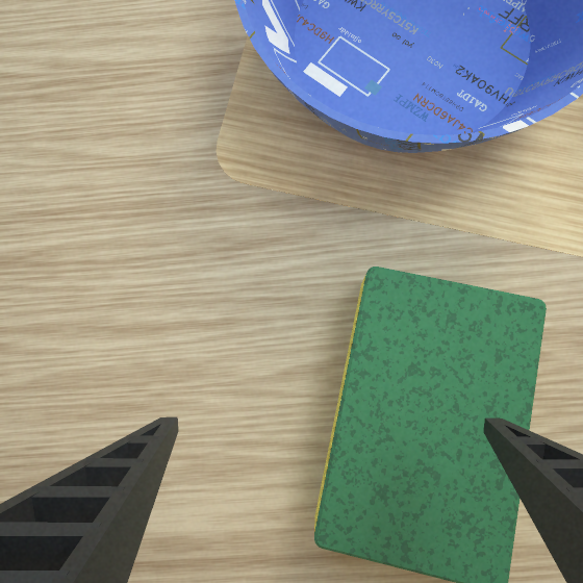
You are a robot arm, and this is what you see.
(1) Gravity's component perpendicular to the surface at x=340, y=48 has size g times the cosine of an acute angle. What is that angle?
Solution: 0°
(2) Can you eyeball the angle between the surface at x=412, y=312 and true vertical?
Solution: 90°
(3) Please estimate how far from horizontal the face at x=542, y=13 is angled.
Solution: 65°
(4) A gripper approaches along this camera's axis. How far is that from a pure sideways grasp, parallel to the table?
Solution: 80°
